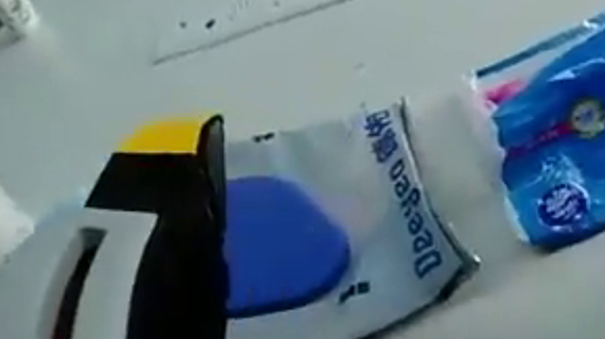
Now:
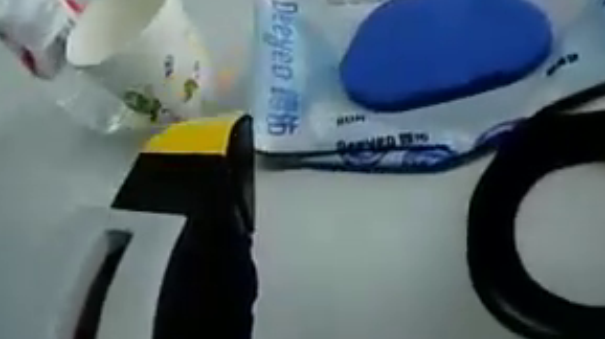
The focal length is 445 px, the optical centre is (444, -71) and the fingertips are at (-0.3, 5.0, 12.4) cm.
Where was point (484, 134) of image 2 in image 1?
out of view
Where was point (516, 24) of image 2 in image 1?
[307, 236]
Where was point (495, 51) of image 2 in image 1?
[281, 271]
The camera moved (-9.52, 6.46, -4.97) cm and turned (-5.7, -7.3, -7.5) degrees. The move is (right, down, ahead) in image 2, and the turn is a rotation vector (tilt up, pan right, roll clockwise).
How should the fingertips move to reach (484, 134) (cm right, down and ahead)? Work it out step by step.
Same point in image 1: out of view, so can't triangulate
Estimated depth ≈ 18.0 cm
Right of the camera ≈ 1.8 cm
Down from the camera ≈ 9.0 cm
From the fingertips = (right, down, depth) - fingertips = (1.8, 9.0, 18.0) - (-0.3, 5.0, 12.4) = (2.1, 4.0, 5.6) cm
Is that point where the fingertips would close? no
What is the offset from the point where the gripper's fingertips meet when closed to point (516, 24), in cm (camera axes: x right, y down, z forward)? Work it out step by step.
Same point in image 1: (307, 236)
Lens distortion: too large to triangulate
Estimated depth ≈ 22.6 cm
Right of the camera = (x - centre x) · depth / focal length = (516 - 444) · 22.6 / 445 = 3.7 cm
Down from the camera = (y - centre y) · depth / focal length = (24 - (-71)) · 22.6 / 445 = 4.8 cm
From the fingertips = (right, down, depth) - fingertips = (3.7, 4.8, 22.6) - (-0.3, 5.0, 12.4) = (4.0, -0.2, 10.2) cm
Is that point where the fingertips would close? no
